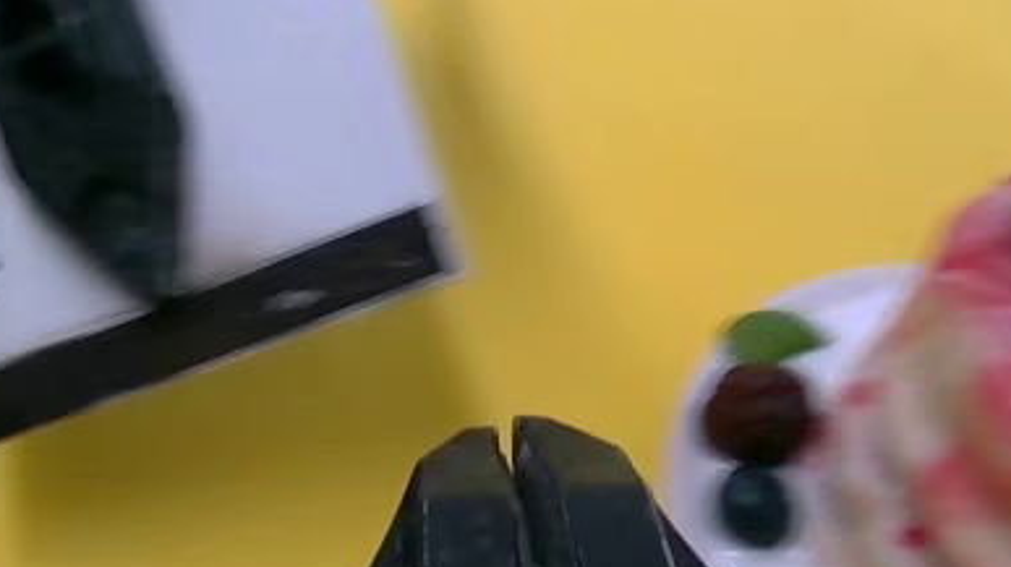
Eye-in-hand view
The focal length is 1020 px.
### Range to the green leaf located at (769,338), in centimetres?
Depth: 19.5 cm.

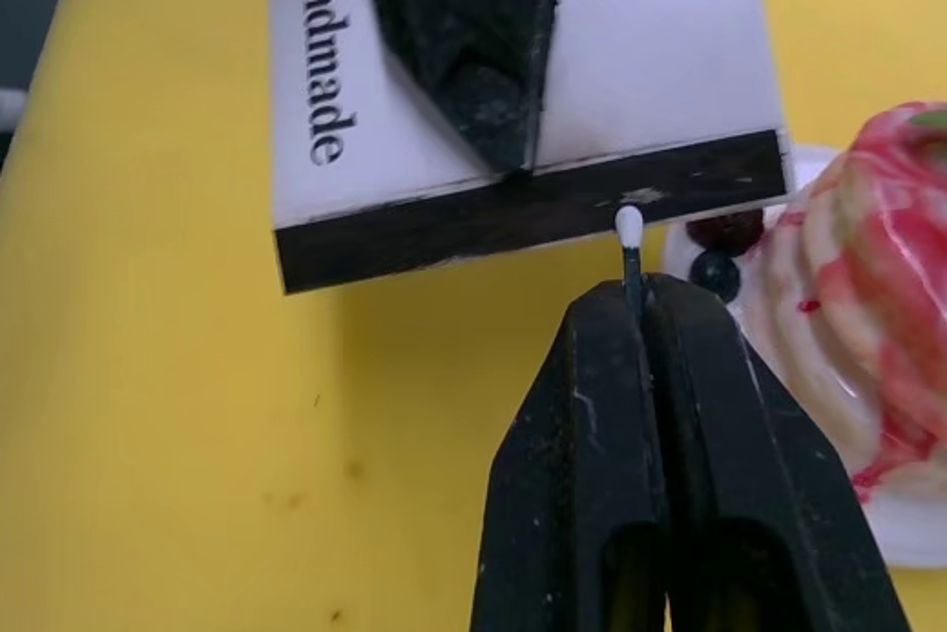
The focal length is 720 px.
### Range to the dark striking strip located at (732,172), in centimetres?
Depth: 11.1 cm.

